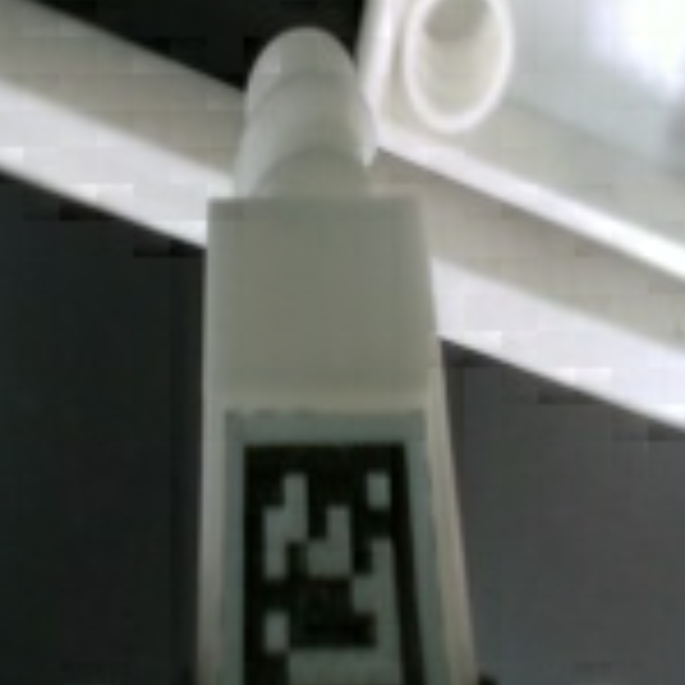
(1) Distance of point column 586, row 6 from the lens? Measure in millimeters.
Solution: 249 mm
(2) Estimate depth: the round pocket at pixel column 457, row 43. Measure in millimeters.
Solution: 243 mm
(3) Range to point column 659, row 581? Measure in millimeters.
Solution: 375 mm
